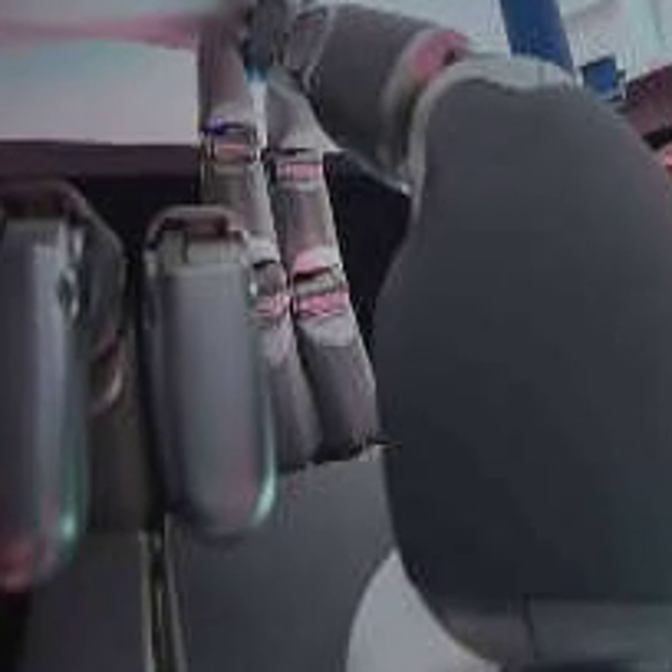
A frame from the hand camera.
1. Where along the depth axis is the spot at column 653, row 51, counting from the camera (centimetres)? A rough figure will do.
About 21 cm.
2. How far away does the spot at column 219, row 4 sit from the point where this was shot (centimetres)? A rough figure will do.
Close to 12 cm.
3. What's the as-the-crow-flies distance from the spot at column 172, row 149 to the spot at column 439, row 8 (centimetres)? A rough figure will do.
Estimated: 17 cm.
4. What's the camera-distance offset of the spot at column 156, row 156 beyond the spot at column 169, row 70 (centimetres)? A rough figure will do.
The spot at column 156, row 156 sits 11 cm further back.
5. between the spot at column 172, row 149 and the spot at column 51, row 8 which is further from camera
The farther one is the spot at column 172, row 149.
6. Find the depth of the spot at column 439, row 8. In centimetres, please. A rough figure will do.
It's roughly 14 cm from the lens.
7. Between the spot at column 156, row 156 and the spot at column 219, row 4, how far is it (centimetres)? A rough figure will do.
Around 16 cm.
